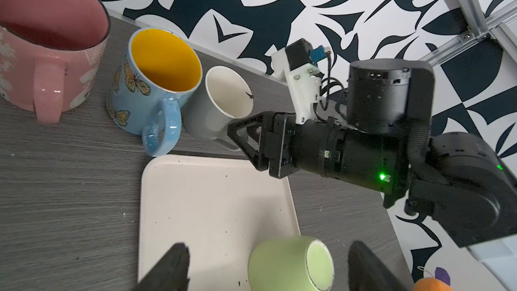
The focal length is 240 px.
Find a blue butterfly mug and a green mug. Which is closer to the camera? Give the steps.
Blue butterfly mug: at (139, 102), depth ~ 26.5 cm
Green mug: at (291, 269), depth ~ 30.0 cm
Compare the depths: 26.5 < 30.0
Closer to the camera: blue butterfly mug
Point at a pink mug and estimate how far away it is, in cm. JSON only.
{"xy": [45, 19], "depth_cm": 24.1}
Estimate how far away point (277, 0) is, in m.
0.473
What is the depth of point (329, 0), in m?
0.505
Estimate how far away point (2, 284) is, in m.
0.198
